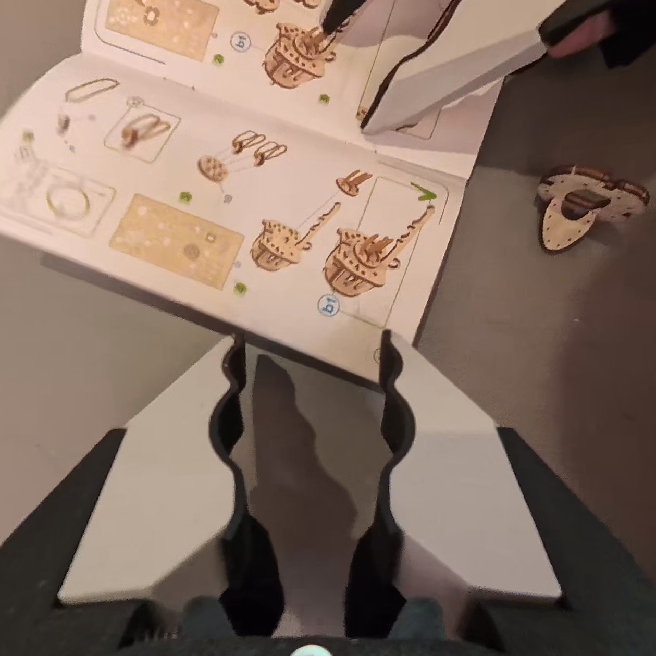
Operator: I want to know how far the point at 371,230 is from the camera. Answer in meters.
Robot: Roughly 0.17 meters.
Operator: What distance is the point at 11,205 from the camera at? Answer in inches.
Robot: About 6 inches.
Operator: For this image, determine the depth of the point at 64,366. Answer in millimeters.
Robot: Depth: 171 millimeters.
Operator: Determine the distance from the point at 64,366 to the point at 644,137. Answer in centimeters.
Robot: That's roughly 25 centimeters.
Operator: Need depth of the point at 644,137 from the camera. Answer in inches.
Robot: 7 inches from the camera.
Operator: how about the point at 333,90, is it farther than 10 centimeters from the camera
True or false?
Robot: True.
